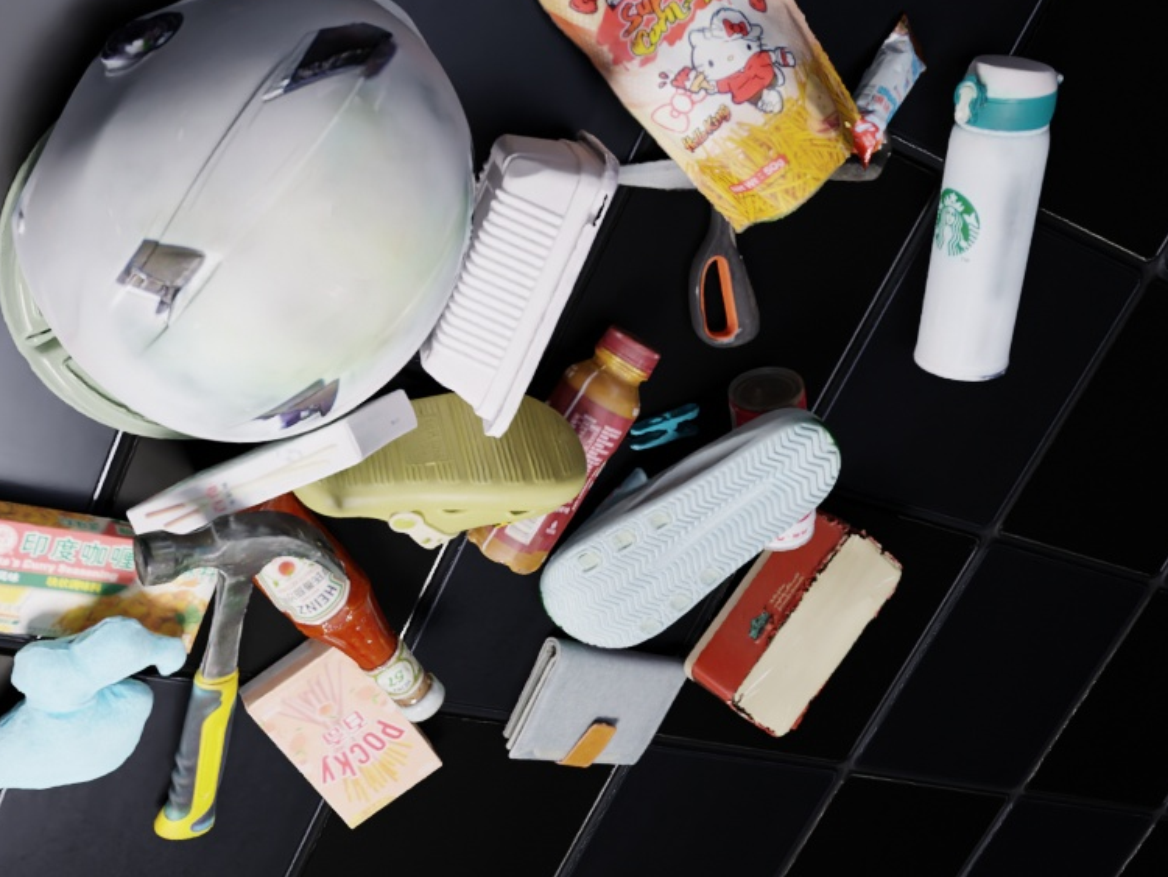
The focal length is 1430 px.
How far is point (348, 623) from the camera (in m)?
0.91
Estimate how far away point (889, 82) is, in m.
0.92
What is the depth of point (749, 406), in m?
1.02
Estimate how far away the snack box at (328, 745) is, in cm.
102.6
